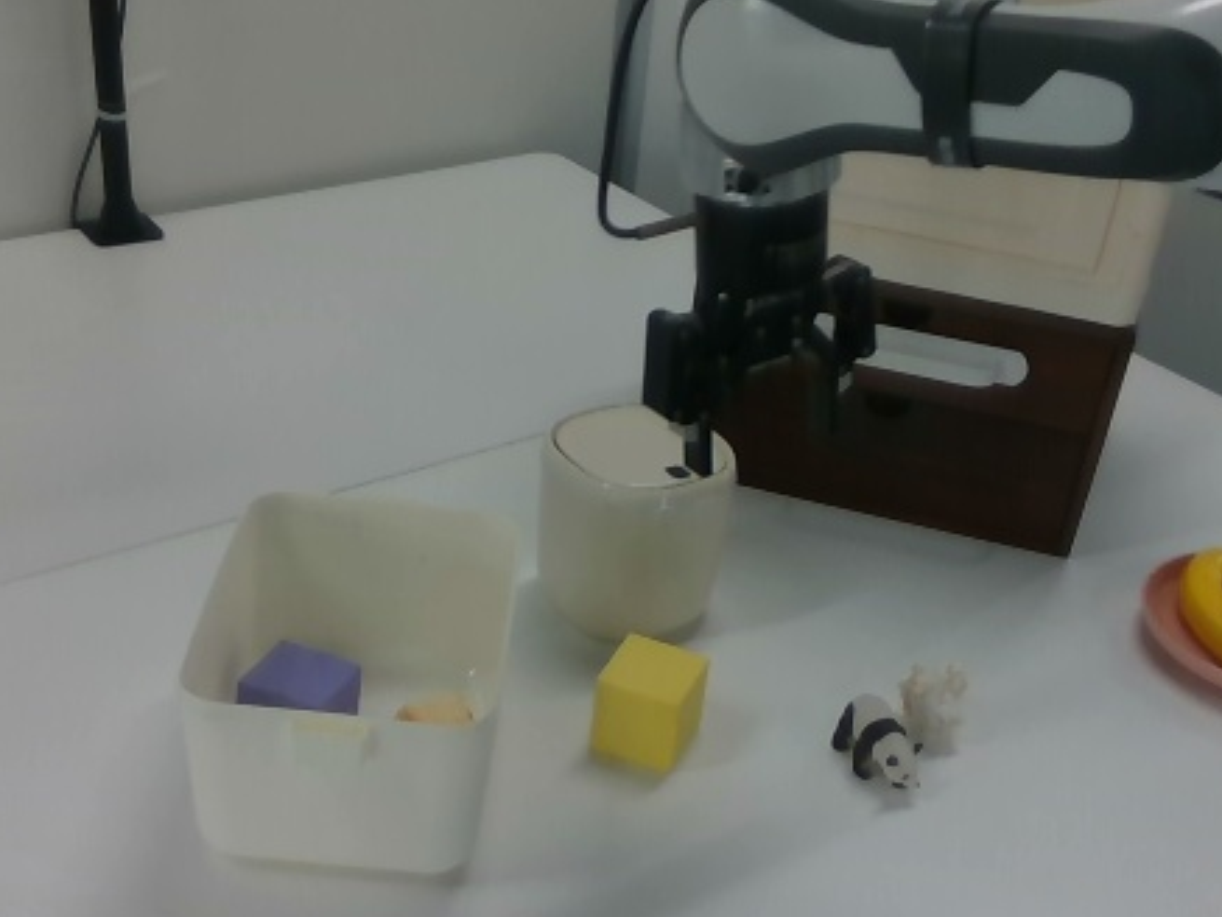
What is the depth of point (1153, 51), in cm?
64.9
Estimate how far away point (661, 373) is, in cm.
95.7
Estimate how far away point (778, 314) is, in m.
0.972
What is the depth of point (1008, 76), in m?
0.681
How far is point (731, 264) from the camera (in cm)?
93.0
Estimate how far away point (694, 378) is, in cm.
98.6
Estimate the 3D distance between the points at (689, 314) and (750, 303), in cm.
3.6
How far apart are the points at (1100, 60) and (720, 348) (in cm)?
33.9
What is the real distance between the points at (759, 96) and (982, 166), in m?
0.104
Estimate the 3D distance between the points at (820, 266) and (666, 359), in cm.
9.9
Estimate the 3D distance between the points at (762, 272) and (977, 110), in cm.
24.2
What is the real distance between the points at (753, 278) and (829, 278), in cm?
7.7
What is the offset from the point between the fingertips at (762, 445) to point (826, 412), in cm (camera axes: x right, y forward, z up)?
4.0, 0.7, 2.1
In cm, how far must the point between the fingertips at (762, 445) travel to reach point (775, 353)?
6.6
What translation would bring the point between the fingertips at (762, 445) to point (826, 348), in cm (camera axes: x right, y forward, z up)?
3.4, -3.3, 5.5
